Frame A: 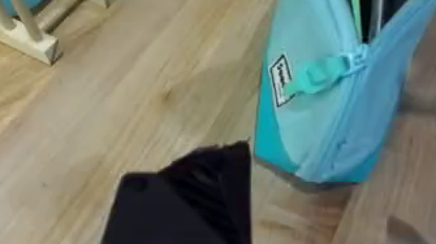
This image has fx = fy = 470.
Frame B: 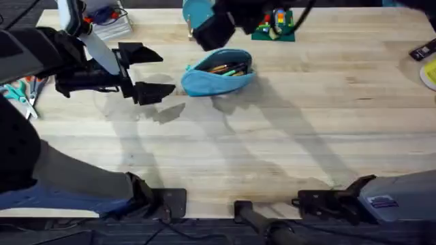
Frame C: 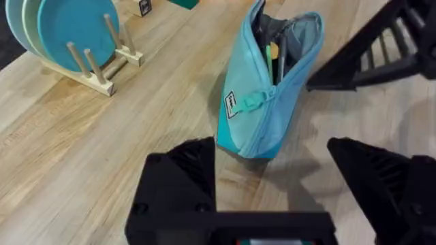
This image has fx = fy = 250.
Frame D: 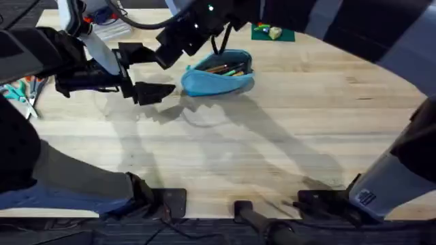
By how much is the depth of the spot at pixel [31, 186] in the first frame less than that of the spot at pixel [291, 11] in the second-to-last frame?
16.6 centimeters

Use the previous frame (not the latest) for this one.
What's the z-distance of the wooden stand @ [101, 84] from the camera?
approximately 33.9 centimeters

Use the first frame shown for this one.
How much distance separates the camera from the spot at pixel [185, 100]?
approximately 34.3 centimeters

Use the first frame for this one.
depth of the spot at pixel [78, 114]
approximately 33.8 centimeters

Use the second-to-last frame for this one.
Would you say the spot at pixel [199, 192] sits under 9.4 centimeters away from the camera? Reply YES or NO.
NO

